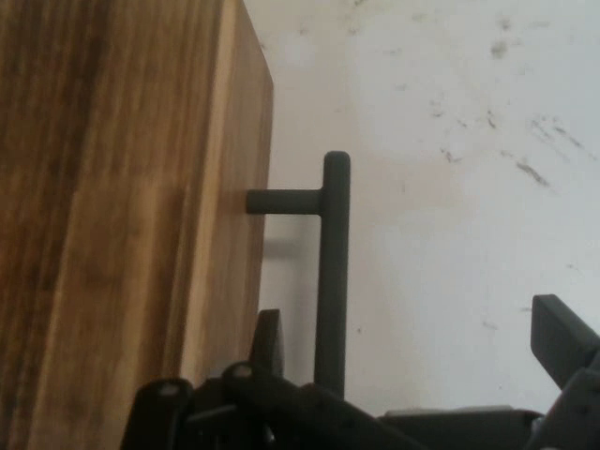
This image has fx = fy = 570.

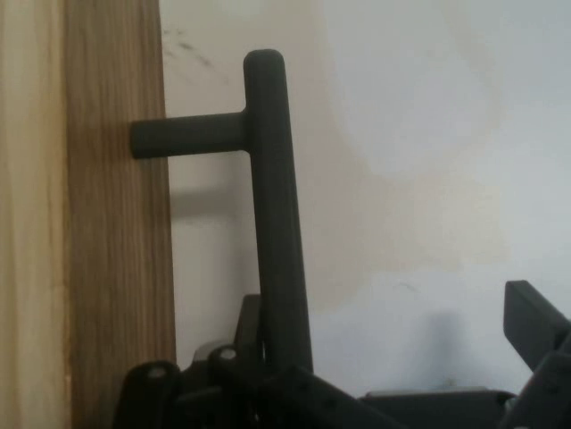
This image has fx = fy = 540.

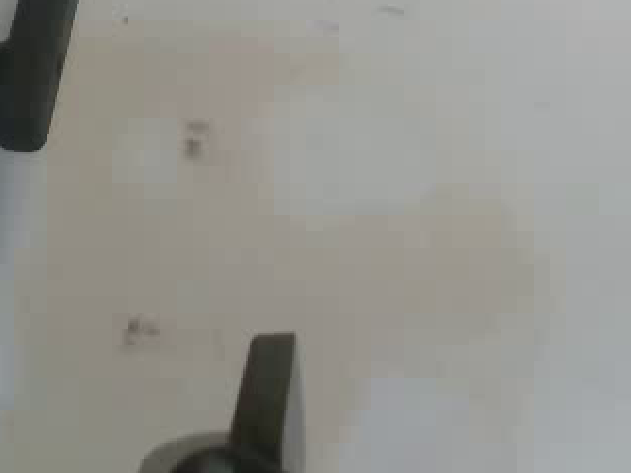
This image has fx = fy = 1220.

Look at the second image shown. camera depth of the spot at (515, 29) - 0.262 metres
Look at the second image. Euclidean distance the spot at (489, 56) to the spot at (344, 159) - 0.085 metres
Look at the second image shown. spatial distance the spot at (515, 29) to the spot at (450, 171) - 0.078 metres
